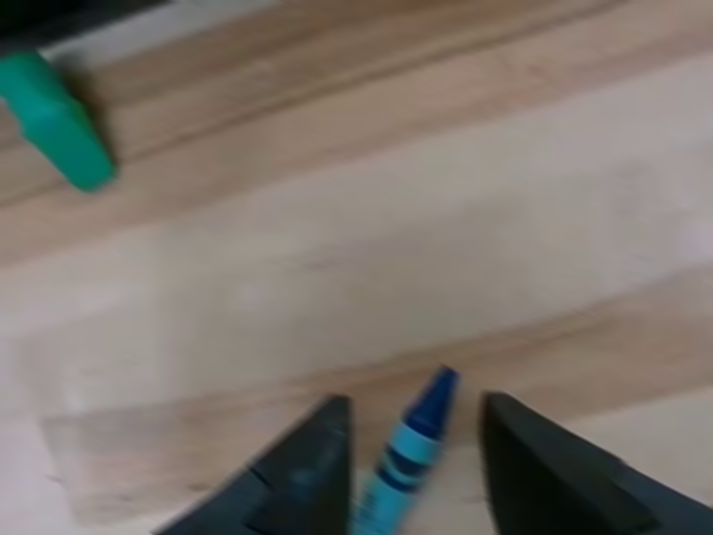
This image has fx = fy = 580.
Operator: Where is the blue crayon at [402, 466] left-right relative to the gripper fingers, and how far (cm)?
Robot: left 0.4 cm
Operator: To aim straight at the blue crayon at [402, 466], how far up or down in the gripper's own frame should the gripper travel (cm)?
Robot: down 0.4 cm
